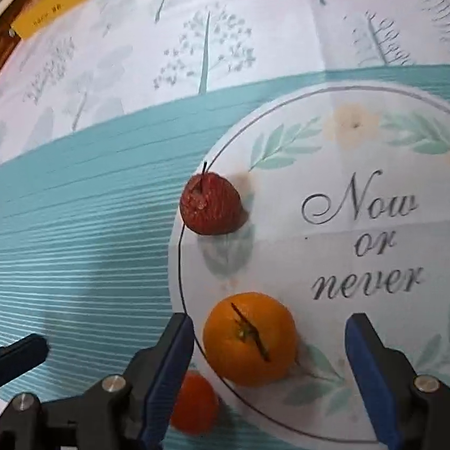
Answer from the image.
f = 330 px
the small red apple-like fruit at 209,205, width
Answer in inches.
~1.3 in.

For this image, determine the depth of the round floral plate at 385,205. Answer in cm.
~15.3 cm.

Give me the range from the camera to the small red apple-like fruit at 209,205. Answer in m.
~0.149 m.

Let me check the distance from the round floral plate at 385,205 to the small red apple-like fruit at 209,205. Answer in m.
~0.085 m.

